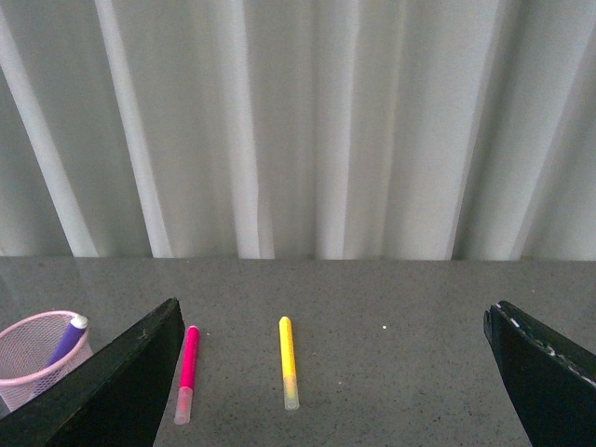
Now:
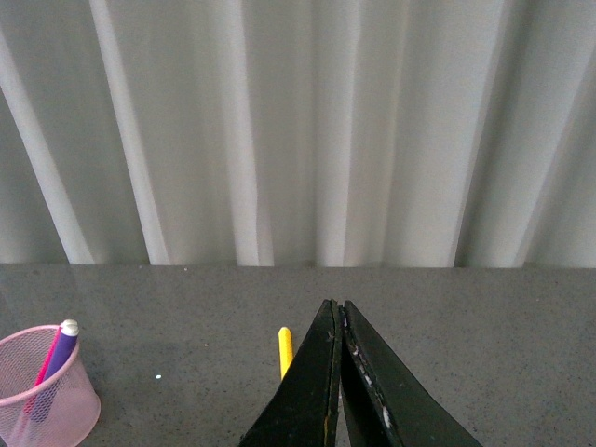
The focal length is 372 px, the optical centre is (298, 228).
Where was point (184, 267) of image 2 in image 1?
[187, 260]
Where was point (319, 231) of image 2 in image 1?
[319, 224]
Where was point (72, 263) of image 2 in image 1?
[76, 255]
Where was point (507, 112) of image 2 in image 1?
[503, 106]
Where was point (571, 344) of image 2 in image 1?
[565, 333]
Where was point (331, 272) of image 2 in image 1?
[331, 264]
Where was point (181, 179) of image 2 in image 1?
[183, 173]
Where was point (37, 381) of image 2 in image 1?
[47, 363]
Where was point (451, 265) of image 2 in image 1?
[448, 258]
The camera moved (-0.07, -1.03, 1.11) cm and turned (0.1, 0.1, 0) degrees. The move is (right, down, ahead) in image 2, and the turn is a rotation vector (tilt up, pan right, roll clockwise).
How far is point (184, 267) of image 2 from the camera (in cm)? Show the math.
Match in image 1: (187, 260)
Lens distortion: small
Without the rotation = (187, 260) rotated by (-0.1, -0.1, 0) degrees = (186, 261)
Parallax in y = 261 − 267 = -6 px, too small to triangulate
Depth by eye ≈ 63.6 cm
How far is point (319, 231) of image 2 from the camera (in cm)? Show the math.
Match in image 1: (319, 224)
Lens distortion: small
Without the rotation = (319, 224) rotated by (-0.1, -0.1, 0) degrees = (318, 225)
Parallax in y = 225 − 231 = -6 px, too small to triangulate
Depth by eye ≈ 63.4 cm
